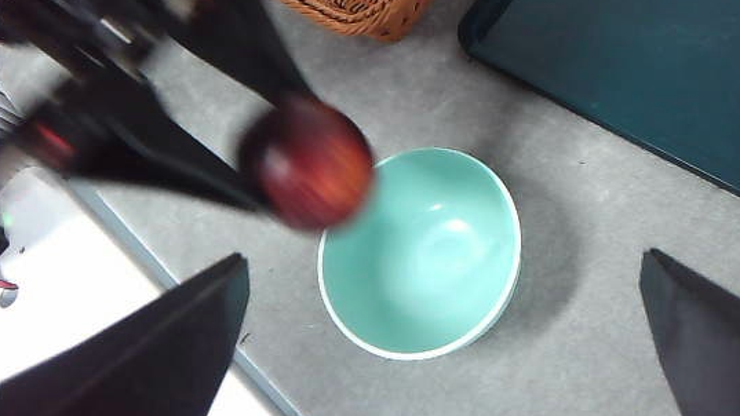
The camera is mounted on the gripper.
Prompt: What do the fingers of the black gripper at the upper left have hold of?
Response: They are holding a round, dark red object that looks like a fruit.

Prompt: Width across the plum located at (306, 164), please. Measure in m. Roughly is fine.
Response: 0.05 m

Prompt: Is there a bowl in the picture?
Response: Yes, there is.

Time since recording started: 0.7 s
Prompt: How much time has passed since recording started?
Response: 0.7 seconds have passed since recording started.

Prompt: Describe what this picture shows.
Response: A robot arm holds a round, dark red fruit-like object near a mint green bowl on a grey surface, with part of a dark tray and a woven basket at the top.

Prompt: Is the dark flat tray located at (682, 48) nearer the camera than the plum located at (306, 164), or is it the reverse?
Response: The plum

